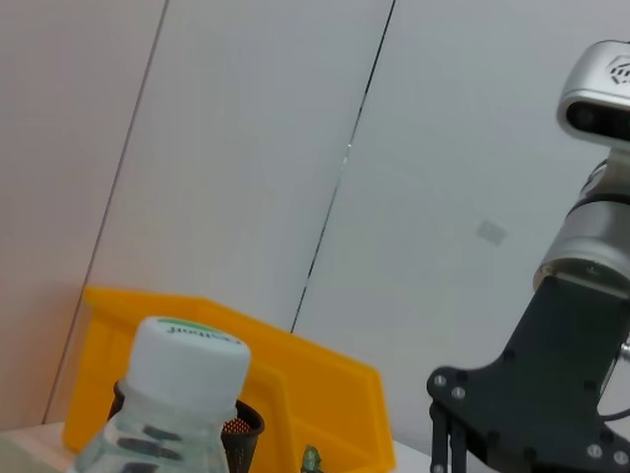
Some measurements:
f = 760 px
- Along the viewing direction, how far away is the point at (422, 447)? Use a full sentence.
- In this image, the depth of the point at (422, 447) is roughly 91 cm.
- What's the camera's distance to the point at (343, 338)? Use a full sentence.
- Along the camera's viewing axis, the point at (343, 338) is 95 cm out.
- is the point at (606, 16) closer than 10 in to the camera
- no
